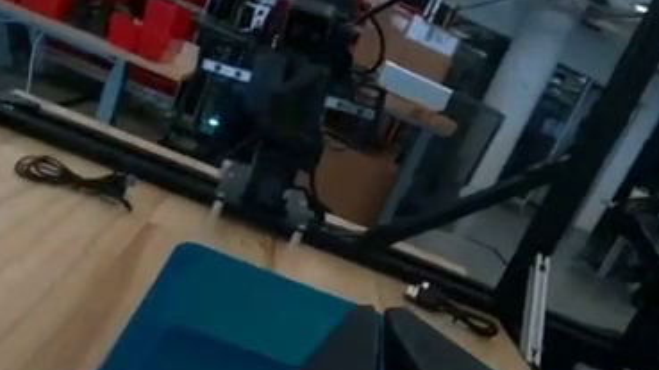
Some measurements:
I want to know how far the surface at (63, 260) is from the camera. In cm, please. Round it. 48 centimeters.
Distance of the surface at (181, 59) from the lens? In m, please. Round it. I'd say 2.24 meters.
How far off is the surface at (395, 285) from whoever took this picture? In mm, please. The surface at (395, 285) sits about 746 millimeters away.
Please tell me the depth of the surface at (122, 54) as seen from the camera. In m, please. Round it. It's about 2.08 meters away.
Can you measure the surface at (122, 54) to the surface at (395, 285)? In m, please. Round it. 1.66 meters
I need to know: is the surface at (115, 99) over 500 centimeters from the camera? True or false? false
